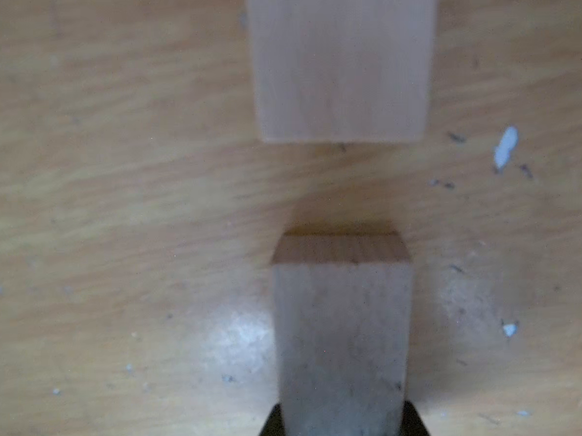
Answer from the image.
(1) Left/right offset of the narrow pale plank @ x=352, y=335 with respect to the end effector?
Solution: 0.1 in right.
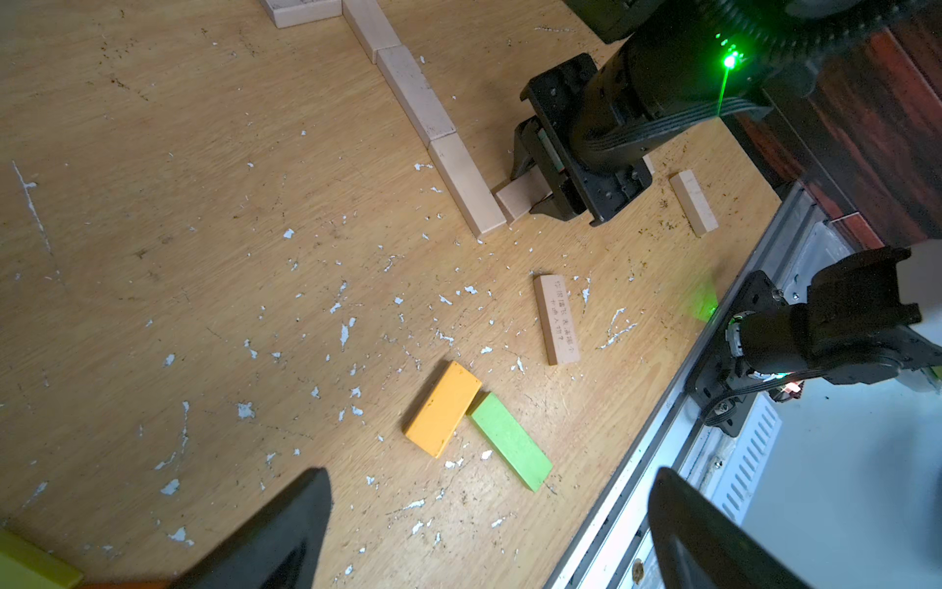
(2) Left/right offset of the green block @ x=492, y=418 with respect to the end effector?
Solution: 0.3 in right.
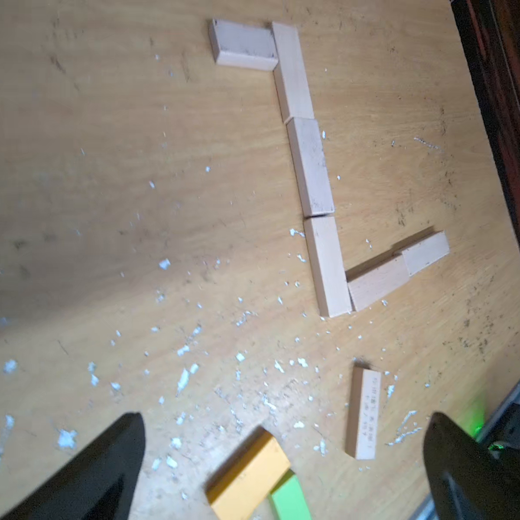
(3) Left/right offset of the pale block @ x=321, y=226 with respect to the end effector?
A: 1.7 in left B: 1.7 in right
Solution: B
